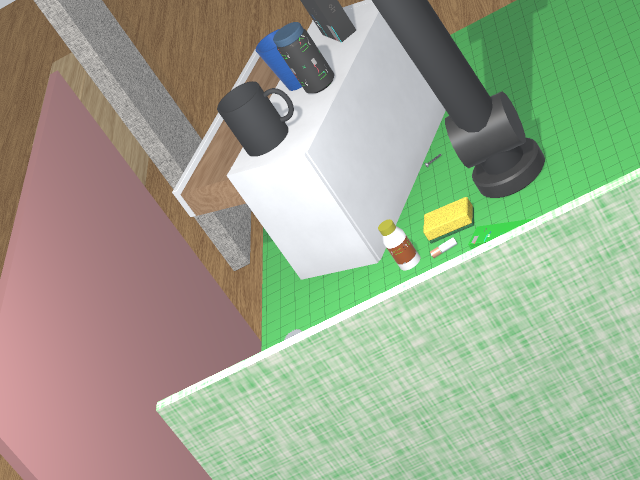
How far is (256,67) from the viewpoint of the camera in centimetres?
348.5

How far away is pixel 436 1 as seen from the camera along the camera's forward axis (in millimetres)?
5357

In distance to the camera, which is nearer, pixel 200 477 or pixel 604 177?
pixel 604 177

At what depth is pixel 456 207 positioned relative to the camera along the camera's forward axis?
3081mm

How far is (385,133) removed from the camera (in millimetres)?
3236

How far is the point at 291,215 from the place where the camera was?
10.252ft

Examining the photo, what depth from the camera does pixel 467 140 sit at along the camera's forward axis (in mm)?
3030

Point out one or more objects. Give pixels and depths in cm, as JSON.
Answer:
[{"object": "sponge", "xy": [448, 220], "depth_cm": 306.2}, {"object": "mug", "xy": [255, 117], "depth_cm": 305.7}]

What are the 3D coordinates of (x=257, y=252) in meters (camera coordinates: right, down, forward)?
(-0.174, 0.035, 4.742)

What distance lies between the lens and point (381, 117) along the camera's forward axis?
323.5cm

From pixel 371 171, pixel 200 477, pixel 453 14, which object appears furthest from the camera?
pixel 453 14

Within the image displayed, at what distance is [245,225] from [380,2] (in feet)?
6.686

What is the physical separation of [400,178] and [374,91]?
0.173 metres

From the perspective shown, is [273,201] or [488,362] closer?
[488,362]

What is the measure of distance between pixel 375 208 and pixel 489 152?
25.1 centimetres

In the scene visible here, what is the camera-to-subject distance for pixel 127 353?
132.78 inches

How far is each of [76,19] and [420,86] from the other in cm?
128.3

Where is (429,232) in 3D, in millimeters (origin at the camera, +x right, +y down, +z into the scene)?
(198, -14, 3076)
